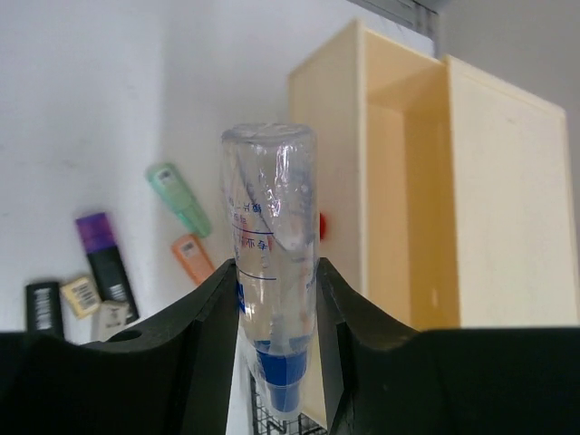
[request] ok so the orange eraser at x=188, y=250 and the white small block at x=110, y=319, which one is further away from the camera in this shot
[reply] orange eraser
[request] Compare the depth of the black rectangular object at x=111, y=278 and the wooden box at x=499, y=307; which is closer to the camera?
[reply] wooden box
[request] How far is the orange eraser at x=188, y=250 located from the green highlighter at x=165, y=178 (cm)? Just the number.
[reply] 7.4
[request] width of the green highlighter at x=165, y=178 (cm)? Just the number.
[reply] 2.9
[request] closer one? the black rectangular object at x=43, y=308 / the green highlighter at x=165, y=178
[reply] black rectangular object
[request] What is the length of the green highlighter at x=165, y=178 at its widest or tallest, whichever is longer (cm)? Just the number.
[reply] 8.6
